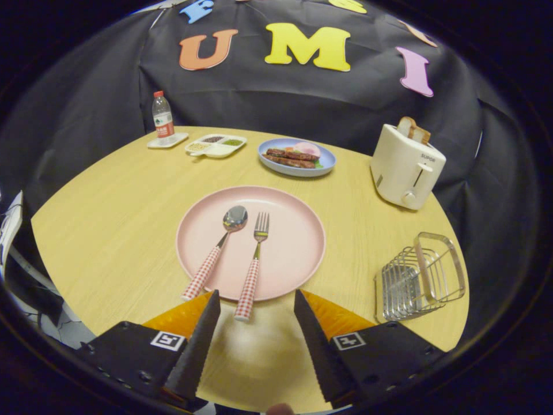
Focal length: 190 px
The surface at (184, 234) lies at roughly 22.0 centimeters from the camera.
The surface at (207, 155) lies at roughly 44.6 centimeters from the camera.
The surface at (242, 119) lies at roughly 68.9 centimeters from the camera.
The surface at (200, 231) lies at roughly 24.0 centimeters from the camera.
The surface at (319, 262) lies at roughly 20.4 centimeters from the camera.
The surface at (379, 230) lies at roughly 29.4 centimeters from the camera.
